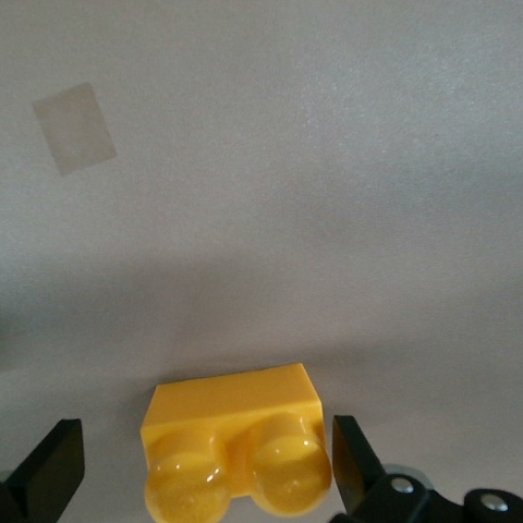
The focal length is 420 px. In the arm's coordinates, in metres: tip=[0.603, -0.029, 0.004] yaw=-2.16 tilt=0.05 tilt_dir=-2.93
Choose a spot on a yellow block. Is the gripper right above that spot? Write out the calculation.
Yellow block: pixel (234, 437)
Where the gripper would land: (210, 425)
Gap right in the picture ~ 0.010 m
Gap up in the picture ~ 0.007 m (measured in the arm's xy plane; from this camera angle, the point appears below the landing spot)
Picture right, in the arm's axes = (cos(yaw), sin(yaw)) = (cos(-2.16), sin(-2.16)) = (-0.556, -0.831)
Picture up, in the arm's axes = (-sin(yaw), cos(yaw)) = (0.831, -0.556)
Move = gap right * picture right + gap up * picture up = 0.010 * (-0.556, -0.831) + 0.007 * (0.831, -0.556) = (0.000, -0.012) m
Target = tip + move = (0.603, -0.029) + (0.000, -0.012) = (0.603, -0.041) m
Length of the move = sqrt(0.000**2 + (-0.012)**2) = 0.012 m
Lined up (within 0.02 m)? 0.012 < 0.02, so yes
